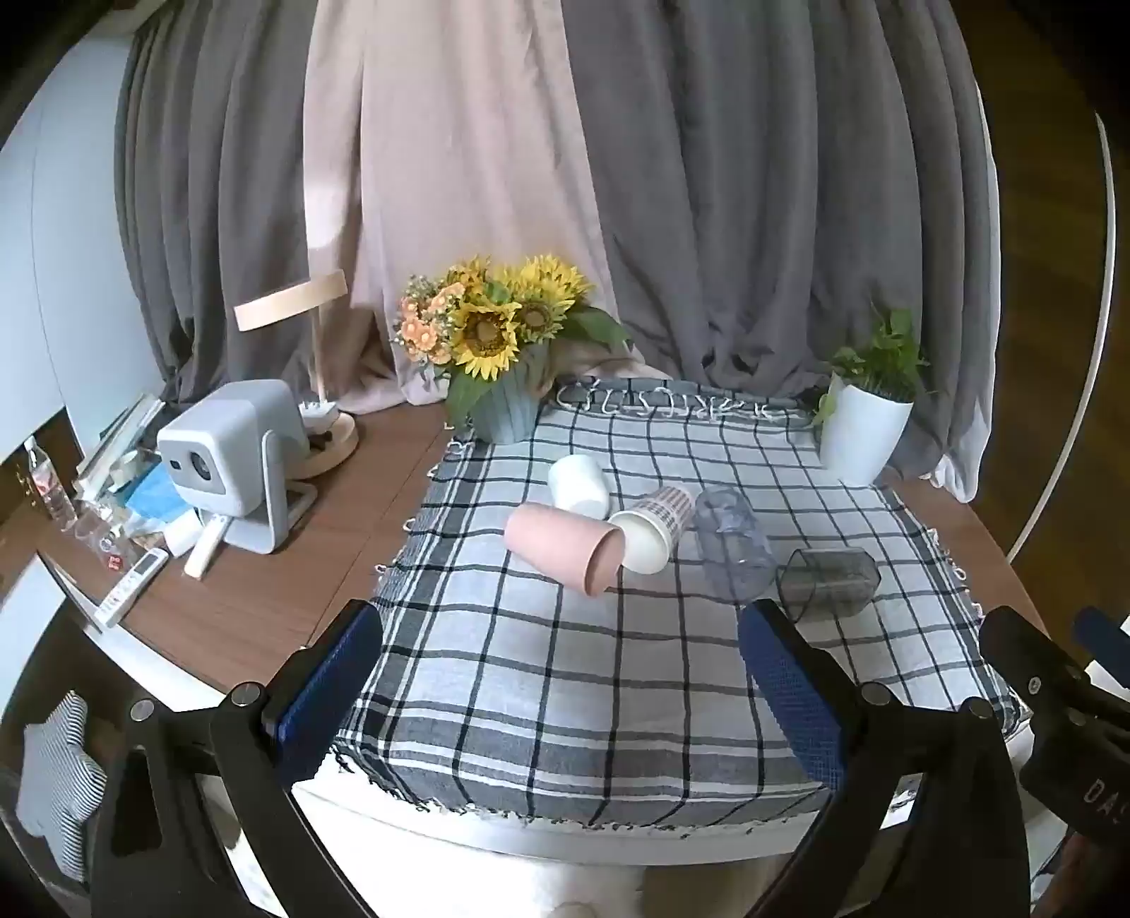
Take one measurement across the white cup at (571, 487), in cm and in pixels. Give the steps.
Actual size ≈ 6.4 cm
Endpoints: (549, 487), (607, 487)
Apparent size = 607 − 549 = 58 px
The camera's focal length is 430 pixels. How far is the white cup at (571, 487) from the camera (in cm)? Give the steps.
Distance = focal length × actual size / apparent size = 430 × 6.4 / 58 = 47.4 cm
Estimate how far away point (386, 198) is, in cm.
52.3
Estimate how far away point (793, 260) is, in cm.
50.2
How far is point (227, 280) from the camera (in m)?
0.574
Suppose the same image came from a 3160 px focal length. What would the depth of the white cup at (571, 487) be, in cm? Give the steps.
Distance = focal length × actual size / apparent size = 3160 × 6.4 / 58 = 348.7 cm
